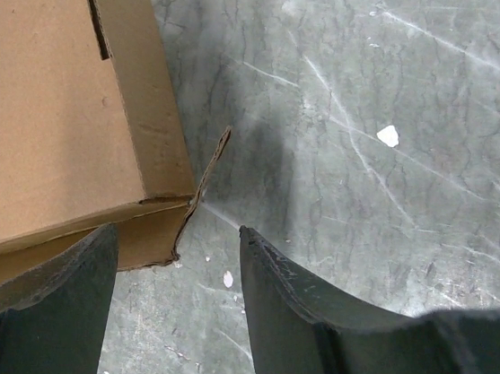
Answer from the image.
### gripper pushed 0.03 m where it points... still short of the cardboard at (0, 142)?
Yes

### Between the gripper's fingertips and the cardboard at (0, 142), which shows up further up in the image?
The cardboard at (0, 142)

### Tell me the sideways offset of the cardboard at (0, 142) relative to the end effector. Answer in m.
0.084 m to the left

